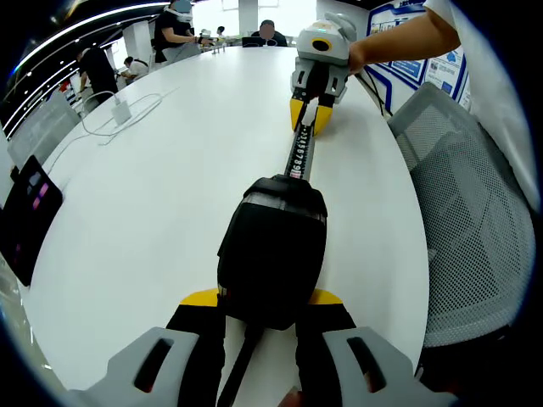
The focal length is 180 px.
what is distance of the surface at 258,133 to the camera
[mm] approximately 252 mm
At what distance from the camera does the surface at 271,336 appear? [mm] approximately 109 mm
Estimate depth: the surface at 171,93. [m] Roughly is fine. approximately 0.39 m
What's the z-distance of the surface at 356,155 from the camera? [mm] approximately 232 mm
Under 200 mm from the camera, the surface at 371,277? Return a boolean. true
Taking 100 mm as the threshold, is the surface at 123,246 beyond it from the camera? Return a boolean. true
